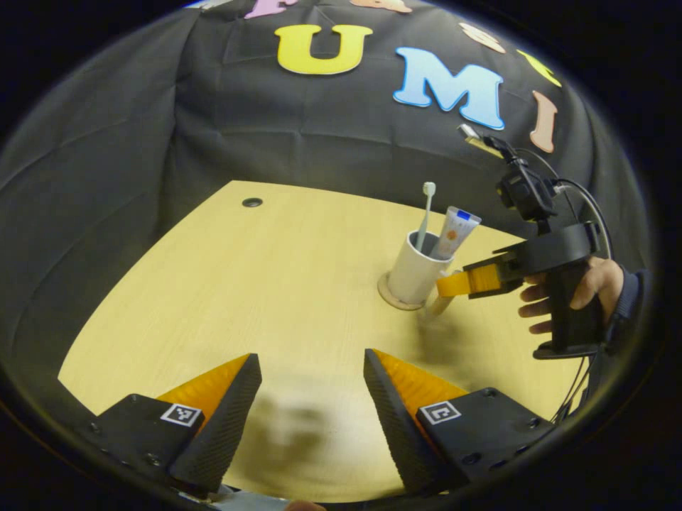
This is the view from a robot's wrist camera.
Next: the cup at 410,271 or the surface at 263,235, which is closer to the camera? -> The cup at 410,271 is in front.
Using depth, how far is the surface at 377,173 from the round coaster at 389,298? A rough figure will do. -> That's roughly 546 millimetres.
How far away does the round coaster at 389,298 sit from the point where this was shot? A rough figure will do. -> 388 millimetres from the camera.
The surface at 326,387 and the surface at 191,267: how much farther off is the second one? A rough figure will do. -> About 121 millimetres.
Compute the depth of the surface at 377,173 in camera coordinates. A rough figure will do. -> The camera is 746 millimetres from the surface at 377,173.
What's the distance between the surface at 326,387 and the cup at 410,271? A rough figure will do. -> About 230 millimetres.
